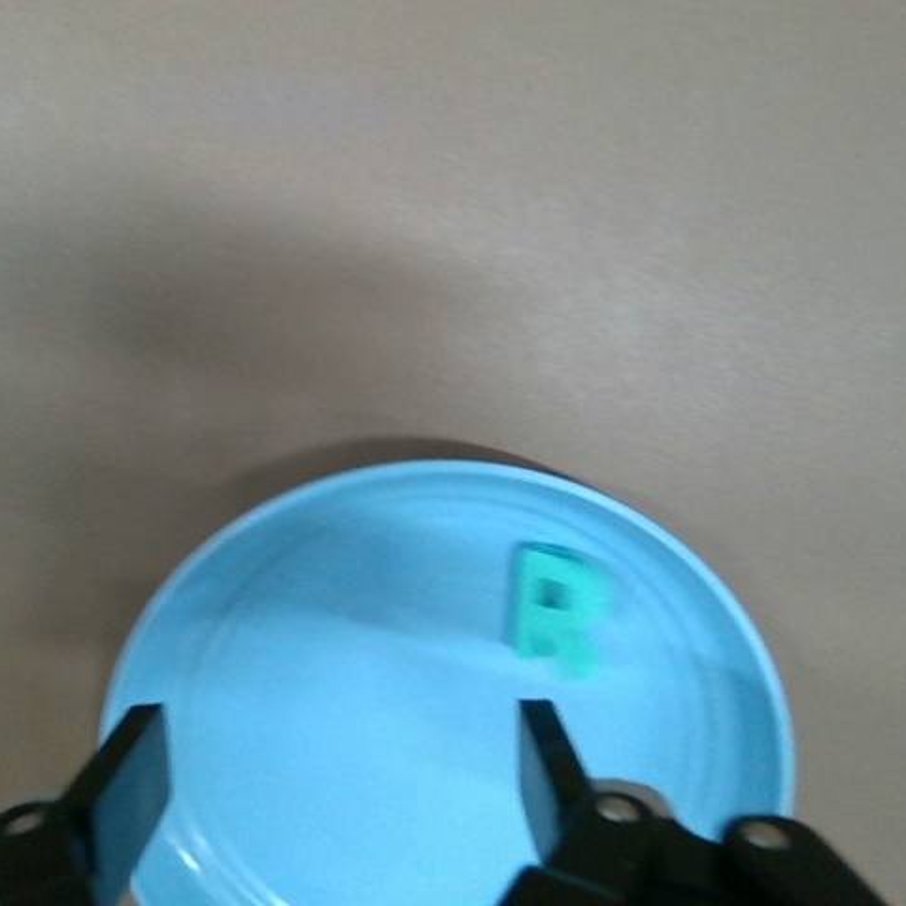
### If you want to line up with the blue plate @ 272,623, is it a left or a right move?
left

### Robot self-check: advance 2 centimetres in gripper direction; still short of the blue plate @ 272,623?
yes

